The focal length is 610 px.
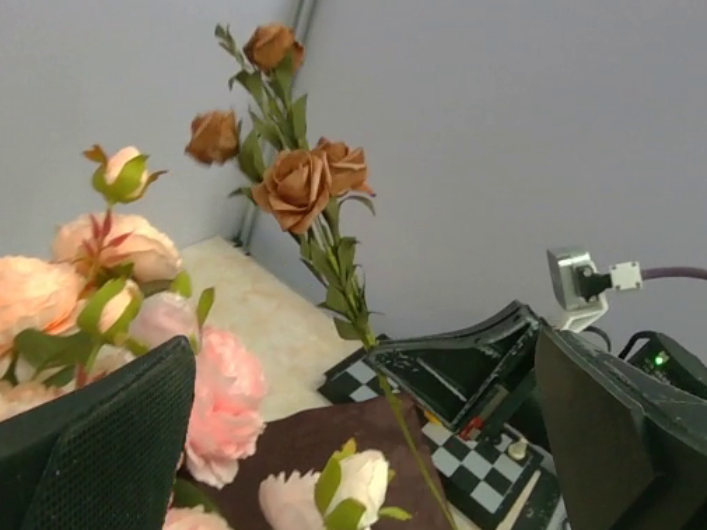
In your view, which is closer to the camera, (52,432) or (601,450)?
(52,432)

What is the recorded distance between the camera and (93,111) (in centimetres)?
77.5

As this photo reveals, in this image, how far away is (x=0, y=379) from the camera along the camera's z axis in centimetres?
29.0

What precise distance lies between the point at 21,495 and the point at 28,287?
0.251 metres

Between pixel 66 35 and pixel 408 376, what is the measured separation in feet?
1.827

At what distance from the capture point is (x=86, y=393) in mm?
103

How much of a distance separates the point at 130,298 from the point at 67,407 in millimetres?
183

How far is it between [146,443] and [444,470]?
0.763 m

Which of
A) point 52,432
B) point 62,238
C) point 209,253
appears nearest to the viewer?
point 52,432

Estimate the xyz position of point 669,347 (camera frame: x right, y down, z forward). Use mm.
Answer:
(220, 58, 411)

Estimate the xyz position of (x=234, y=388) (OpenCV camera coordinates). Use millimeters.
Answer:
(-51, 53, 261)

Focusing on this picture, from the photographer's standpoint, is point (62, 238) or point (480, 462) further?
point (480, 462)

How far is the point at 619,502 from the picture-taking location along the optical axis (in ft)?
0.325

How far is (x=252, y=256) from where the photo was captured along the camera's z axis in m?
1.200

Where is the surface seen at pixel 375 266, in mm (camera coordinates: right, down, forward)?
(40, 3, 1049)

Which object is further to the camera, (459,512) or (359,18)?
(359,18)

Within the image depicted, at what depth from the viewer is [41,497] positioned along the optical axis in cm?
7.9

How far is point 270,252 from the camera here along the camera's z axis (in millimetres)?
1180

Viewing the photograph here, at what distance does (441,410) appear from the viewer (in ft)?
1.455

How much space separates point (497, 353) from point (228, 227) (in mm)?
832

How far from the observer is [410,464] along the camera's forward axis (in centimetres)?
81.4

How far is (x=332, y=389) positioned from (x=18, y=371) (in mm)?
631

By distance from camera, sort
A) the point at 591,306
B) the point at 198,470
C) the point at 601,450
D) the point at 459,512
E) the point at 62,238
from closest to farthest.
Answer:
the point at 601,450, the point at 198,470, the point at 62,238, the point at 591,306, the point at 459,512
